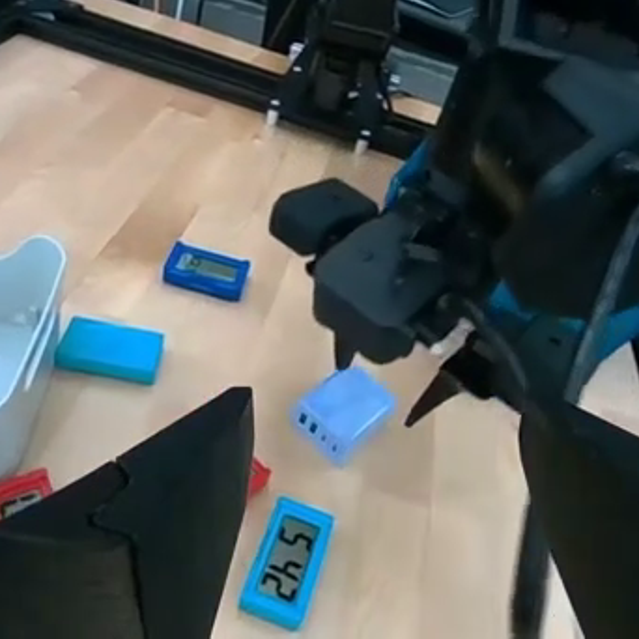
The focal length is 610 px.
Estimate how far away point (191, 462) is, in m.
0.074
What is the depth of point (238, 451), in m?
0.092
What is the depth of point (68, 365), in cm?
38.8
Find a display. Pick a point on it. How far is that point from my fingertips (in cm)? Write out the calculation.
Where the fingertips would meet: pixel (384, 415), depth ≈ 11.0 cm
Display: pixel (288, 563), depth ≈ 32.8 cm
Forward = object depth − fingertip depth = 32.8 − 11.0 = 21.8 cm
Right of the fingertips ≈ -3.2 cm
Down from the fingertips ≈ 11.9 cm
Distance = √(forward² + right² + down²) = √(21.8² + (-3.2)² + 11.9²) = 25.0 cm
